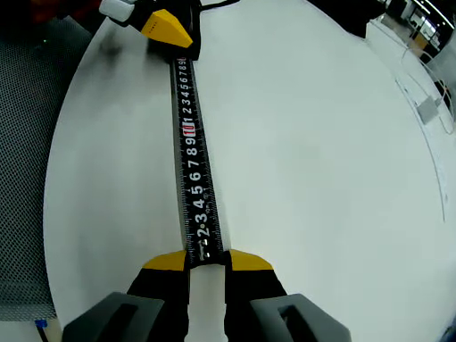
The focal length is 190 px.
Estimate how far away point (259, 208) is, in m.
0.138
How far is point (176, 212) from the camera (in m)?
0.137
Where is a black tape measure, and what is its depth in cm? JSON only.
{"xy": [199, 212], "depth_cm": 11.7}
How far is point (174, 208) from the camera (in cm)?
13.8
